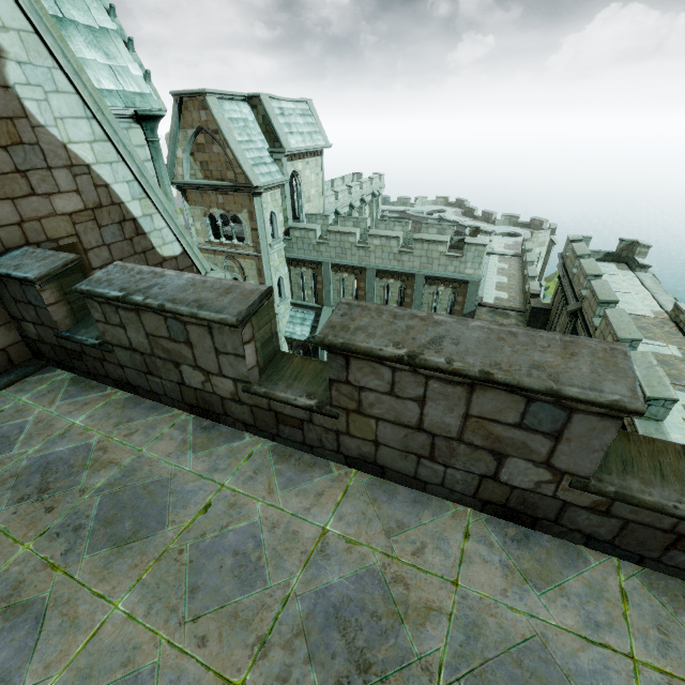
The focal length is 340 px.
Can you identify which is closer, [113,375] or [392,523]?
[392,523]

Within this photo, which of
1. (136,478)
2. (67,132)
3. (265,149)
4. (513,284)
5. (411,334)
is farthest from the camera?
(513,284)

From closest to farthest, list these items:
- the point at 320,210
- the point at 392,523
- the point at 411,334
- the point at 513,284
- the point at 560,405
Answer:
the point at 560,405, the point at 411,334, the point at 392,523, the point at 320,210, the point at 513,284

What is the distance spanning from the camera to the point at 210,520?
3.31 meters

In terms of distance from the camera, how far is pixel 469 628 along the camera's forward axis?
2568 millimetres

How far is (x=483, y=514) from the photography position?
3.32m

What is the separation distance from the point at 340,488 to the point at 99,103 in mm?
7130

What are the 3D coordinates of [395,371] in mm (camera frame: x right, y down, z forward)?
(447, 248, 2891)

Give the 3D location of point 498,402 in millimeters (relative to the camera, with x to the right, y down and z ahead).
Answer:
(1208, 469, 2656)

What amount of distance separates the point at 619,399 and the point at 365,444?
2127 mm

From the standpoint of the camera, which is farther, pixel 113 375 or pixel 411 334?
pixel 113 375

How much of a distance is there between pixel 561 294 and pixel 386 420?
2195 cm

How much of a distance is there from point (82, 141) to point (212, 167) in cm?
1661

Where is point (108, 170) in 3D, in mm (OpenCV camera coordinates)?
(-4193, -3080, 6141)

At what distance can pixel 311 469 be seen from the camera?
379cm

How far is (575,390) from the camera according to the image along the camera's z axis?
2.37 metres

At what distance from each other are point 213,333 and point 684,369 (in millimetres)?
15322

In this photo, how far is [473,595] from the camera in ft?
9.02

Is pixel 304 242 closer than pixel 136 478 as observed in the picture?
No

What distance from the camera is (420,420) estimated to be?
3.04m

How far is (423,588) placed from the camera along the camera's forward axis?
2.80 metres

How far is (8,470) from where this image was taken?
384cm

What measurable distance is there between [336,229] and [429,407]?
20449mm
